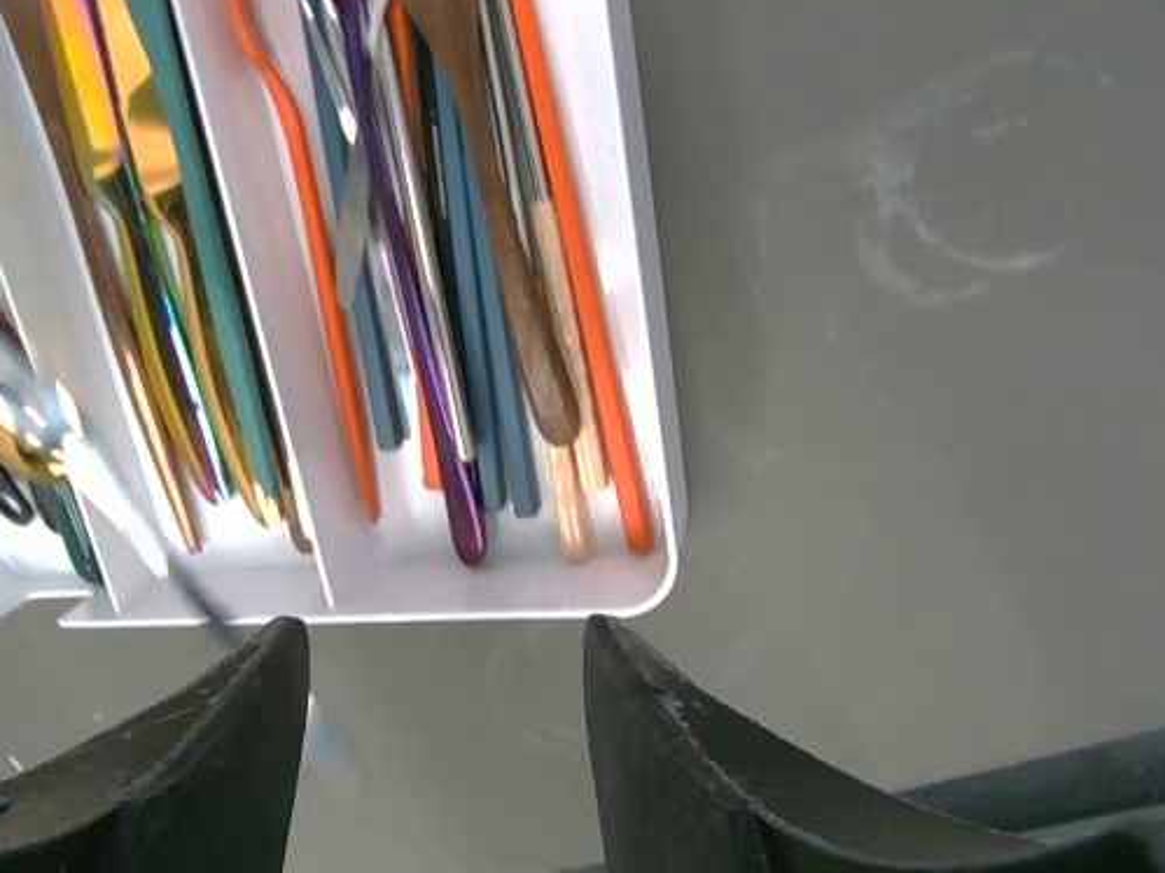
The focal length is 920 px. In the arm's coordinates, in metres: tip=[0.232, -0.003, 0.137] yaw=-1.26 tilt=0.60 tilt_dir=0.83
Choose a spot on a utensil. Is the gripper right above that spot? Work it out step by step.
Utensil: at (454, 45)
Spot straight below the gripper: (586, 440)
Gap right in the image ≈ -0.037 m
Gap up in the image ≈ 0.099 m
Image right, in the arm's axes = (cos(yaw), sin(yaw)) = (cos(-1.26), sin(-1.26)) = (0.306, -0.952)
Image up, in the arm's axes = (-sin(yaw), cos(yaw)) = (0.952, 0.306)
Move = gap right × image right + gap up × image up = -0.037 × (0.306, -0.952) + 0.099 × (0.952, 0.306) = (0.083, 0.066) m
Goal = tip + move = (0.232, -0.003) + (0.083, 0.066) = (0.315, 0.063) m
Length of the move = √(0.083² + 0.066²) = 0.106 m
Lined up (within 0.02 m)? 0.106 ≥ 0.02, so no
